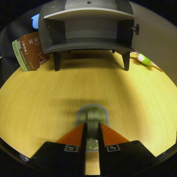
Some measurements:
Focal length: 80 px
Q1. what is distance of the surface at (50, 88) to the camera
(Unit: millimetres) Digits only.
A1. 274

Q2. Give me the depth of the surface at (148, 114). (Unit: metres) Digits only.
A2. 0.177

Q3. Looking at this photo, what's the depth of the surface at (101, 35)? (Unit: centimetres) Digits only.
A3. 45.1

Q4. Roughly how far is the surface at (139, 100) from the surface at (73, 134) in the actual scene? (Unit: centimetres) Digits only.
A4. 22.1

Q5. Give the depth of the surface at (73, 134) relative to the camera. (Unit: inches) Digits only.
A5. 4.0

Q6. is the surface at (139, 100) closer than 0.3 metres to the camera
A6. Yes

